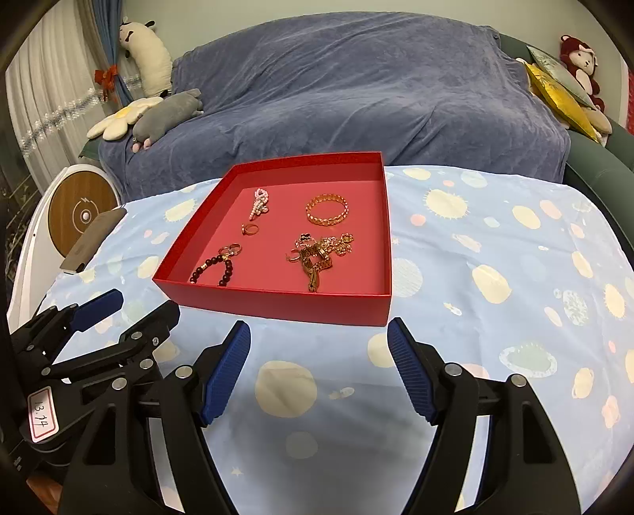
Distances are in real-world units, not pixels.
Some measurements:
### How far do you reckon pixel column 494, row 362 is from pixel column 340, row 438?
14.4 centimeters

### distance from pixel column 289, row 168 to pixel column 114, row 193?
117.4 centimeters

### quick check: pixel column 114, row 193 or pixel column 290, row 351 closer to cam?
pixel column 290, row 351

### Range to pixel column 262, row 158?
81.4 centimeters

